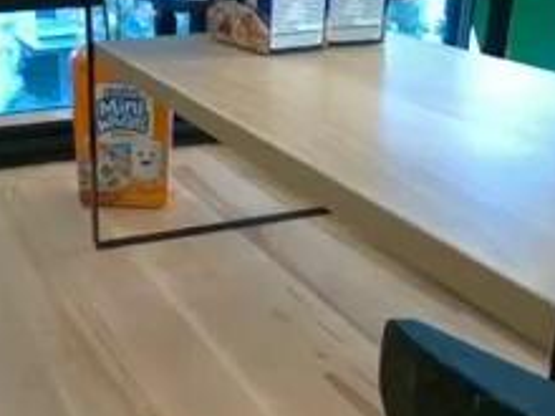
At what distance from the camera does pixel [329, 240] appear?
A: 122.3 centimeters
B: 86.8 centimeters
C: 61.5 centimeters
C
Roughly how far is pixel [321, 389] from pixel [283, 49] in the actual scene?
A: 31.3 centimeters
B: 19.7 centimeters
B
If you measured from the camera, would pixel [500, 250] or pixel [283, 49] be closer?
A: pixel [500, 250]
B: pixel [283, 49]
A
I'd like the distance from the camera to pixel [150, 69].
A: 11.1 centimeters
B: 22.4 centimeters
C: 45.2 centimeters
C
30 centimeters — is pixel [165, 119] closer than that to the camera?
A: No
B: Yes
A
what depth is pixel [409, 165] at
A: 30.7 centimeters
B: 56.4 centimeters
A
